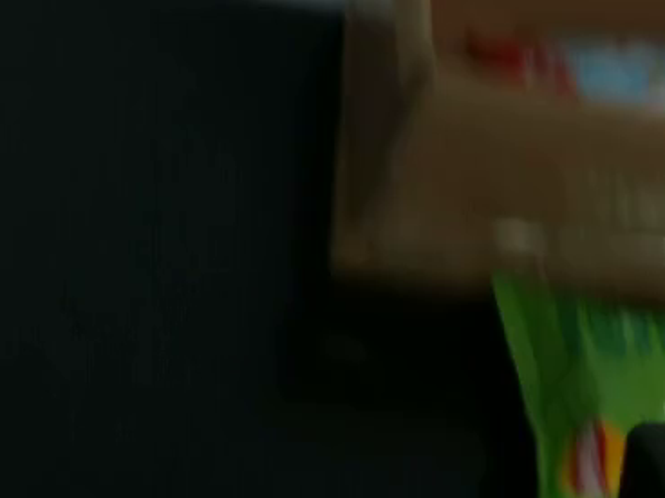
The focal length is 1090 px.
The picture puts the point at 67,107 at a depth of 55.3 cm.
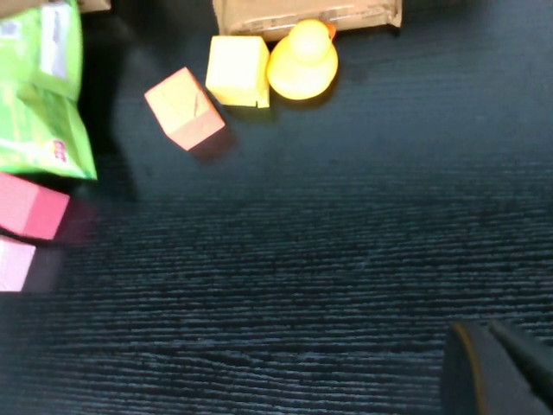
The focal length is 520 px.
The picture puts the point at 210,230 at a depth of 37.7 cm.
